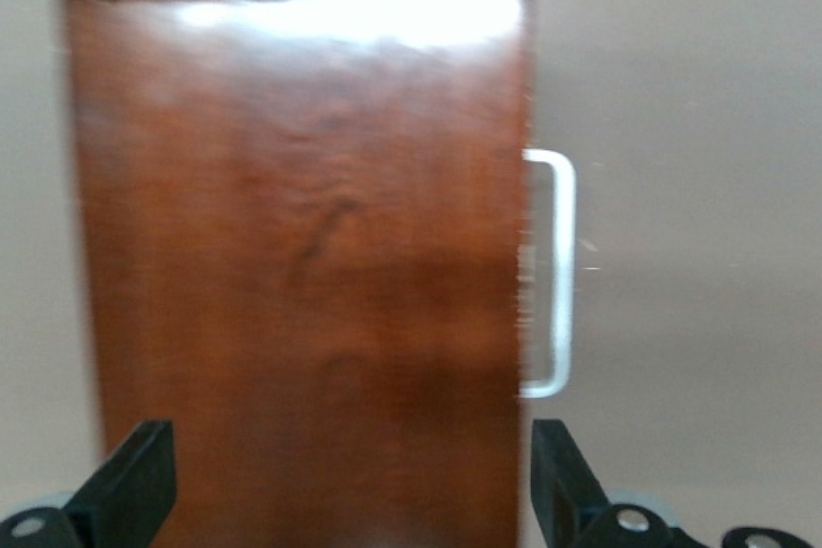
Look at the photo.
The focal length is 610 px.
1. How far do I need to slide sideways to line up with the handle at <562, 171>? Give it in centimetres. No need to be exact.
Approximately 16 centimetres right.
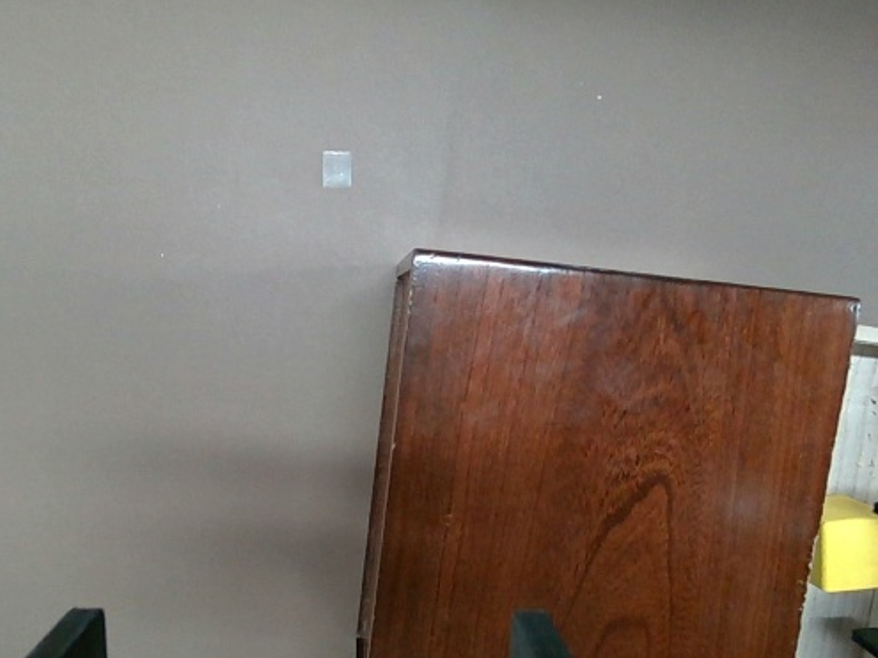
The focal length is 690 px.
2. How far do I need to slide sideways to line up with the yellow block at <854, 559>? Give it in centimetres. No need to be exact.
Approximately 34 centimetres right.
